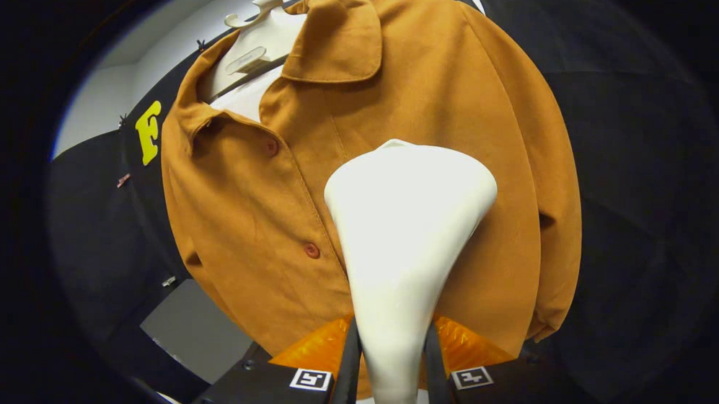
What distance separates the jacket at (427,88) from the camera? Use meters. -> I'd estimate 0.130 m.
What distance separates pixel (248,225) from the camera? Use meters. -> I'd estimate 0.203 m.
What distance separates pixel (357,40) from the camera? Use meters. -> I'd estimate 0.118 m.
What distance separates pixel (459,43) from the camera? Use meters. -> I'd estimate 0.117 m.
